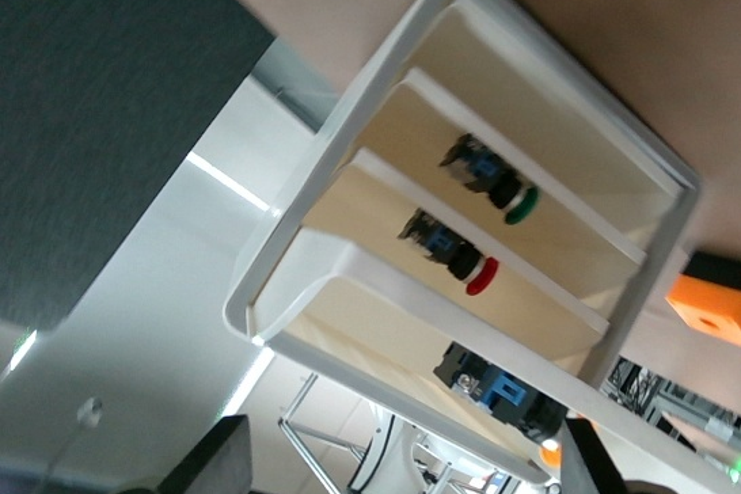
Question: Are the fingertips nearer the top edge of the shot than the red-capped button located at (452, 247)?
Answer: No.

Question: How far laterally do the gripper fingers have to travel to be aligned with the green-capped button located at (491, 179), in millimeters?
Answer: 51 mm right to line up with the green-capped button located at (491, 179).

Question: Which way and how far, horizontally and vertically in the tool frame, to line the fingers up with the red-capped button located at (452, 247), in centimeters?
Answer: To line the gripper up with the red-capped button located at (452, 247) in its own frame, it should move 2.1 cm right and 4.0 cm up.

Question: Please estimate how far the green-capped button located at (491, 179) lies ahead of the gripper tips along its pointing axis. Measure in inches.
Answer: 9.9 in from the fingertips.

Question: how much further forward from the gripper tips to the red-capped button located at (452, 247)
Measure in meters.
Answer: The red-capped button located at (452, 247): 0.243 m.

